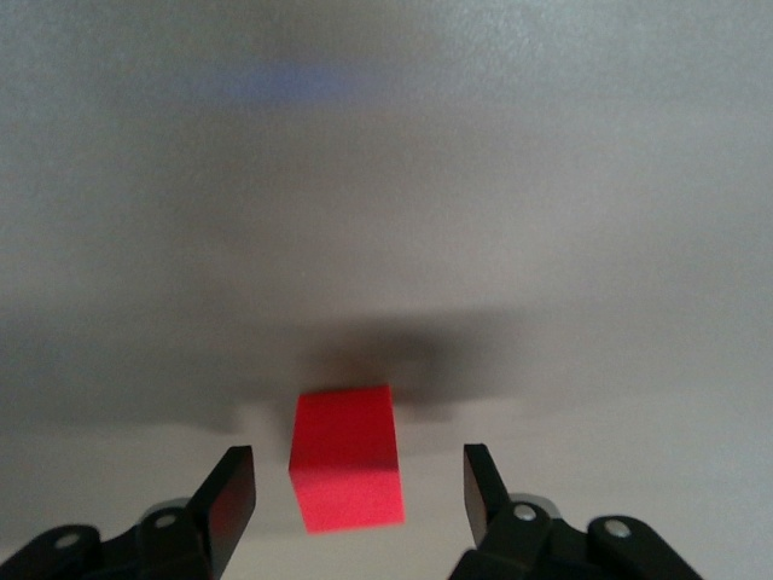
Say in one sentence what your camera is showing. A red block sits on a plain grey surface between the two open black fingers of my gripper.
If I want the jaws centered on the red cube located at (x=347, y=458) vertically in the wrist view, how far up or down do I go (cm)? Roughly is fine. In the end effector frame, the vertical misalignment between the approach axis and the red cube located at (x=347, y=458) is 1 centimetre up.
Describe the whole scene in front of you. I'm looking at a smooth, plain grey surface with soft dark shadows across it and a faint bluish patch near the top. A single red block rests near the bottom, between the black fingers of my gripper. The fingers are open and have round metal screws or pins in them.
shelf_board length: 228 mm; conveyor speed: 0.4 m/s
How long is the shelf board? 228 mm
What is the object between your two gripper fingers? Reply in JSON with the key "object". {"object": "red block"}
